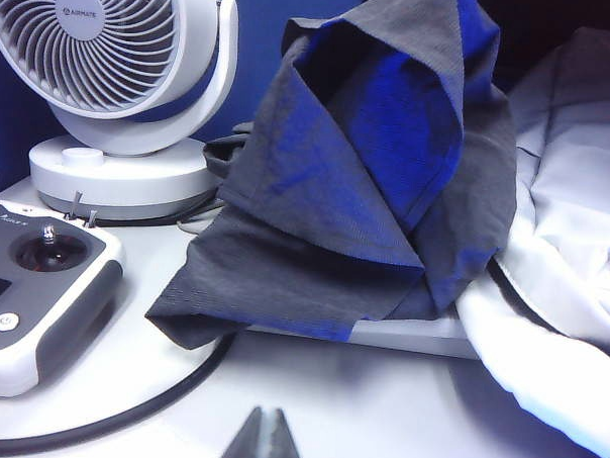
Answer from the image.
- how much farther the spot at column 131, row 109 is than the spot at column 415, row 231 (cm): 16
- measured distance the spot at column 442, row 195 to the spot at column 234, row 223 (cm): 14
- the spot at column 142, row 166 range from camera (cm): 49
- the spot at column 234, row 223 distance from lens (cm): 31
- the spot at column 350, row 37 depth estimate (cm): 27
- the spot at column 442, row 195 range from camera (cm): 30
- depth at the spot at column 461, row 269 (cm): 28
